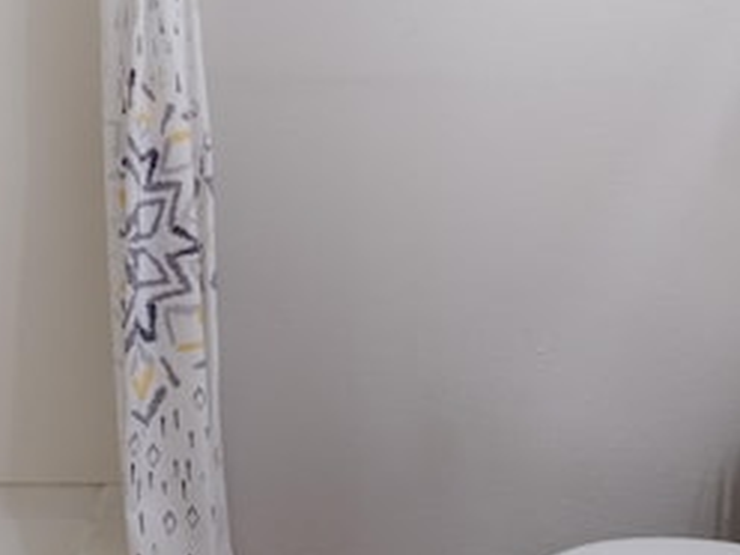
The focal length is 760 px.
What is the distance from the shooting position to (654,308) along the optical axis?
1.57 meters

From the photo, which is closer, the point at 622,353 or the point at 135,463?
the point at 135,463

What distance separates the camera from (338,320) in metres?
1.54

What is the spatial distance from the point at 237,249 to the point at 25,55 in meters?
0.56

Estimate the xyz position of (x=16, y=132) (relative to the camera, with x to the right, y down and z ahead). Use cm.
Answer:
(-70, -29, 143)

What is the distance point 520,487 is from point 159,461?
0.73m

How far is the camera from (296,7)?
1.44 metres

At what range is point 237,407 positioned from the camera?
1559 mm

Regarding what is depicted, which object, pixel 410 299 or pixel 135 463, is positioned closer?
pixel 135 463

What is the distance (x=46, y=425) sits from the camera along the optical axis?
1.52 m

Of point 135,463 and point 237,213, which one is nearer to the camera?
point 135,463

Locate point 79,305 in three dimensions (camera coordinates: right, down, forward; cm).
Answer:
(-58, 5, 149)

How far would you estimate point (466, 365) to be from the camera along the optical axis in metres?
1.57

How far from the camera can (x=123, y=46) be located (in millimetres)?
1215

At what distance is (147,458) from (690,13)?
1.30 meters

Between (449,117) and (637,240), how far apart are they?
1.45 feet

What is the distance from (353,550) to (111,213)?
2.76 feet

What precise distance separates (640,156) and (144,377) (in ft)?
3.35

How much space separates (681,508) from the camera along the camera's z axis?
5.34 ft

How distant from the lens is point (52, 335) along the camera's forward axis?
1492mm

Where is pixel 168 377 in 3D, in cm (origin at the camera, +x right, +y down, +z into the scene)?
(-34, 16, 129)
